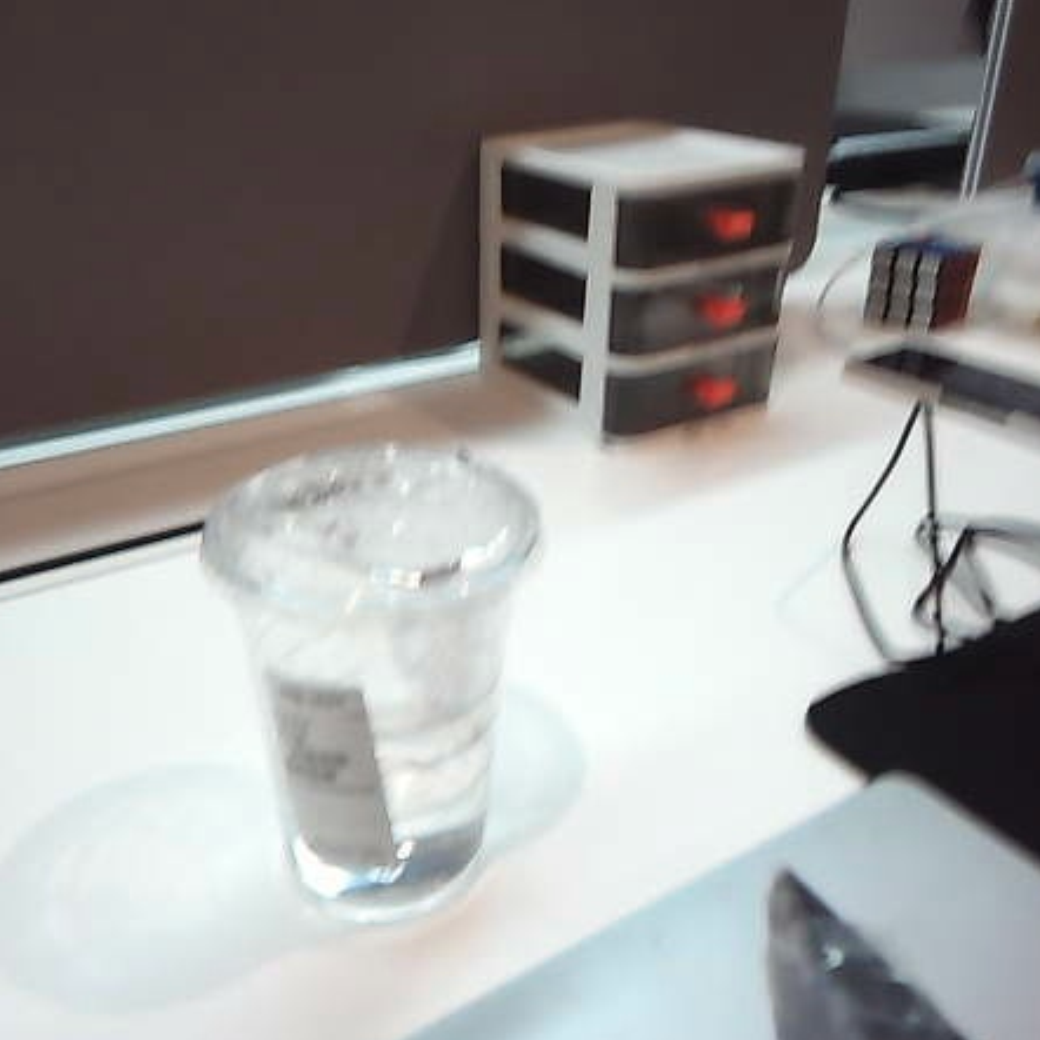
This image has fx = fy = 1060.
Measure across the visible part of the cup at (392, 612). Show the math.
Physical size ≈ 14.2 cm
Endpoints: (345, 451), (470, 880)
Size in the image = sqrt((470 - 345)^2 + (880 - 451)^2) = 447 px
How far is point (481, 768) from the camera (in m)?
0.32
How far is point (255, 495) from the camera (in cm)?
31.1
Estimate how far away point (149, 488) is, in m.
0.59
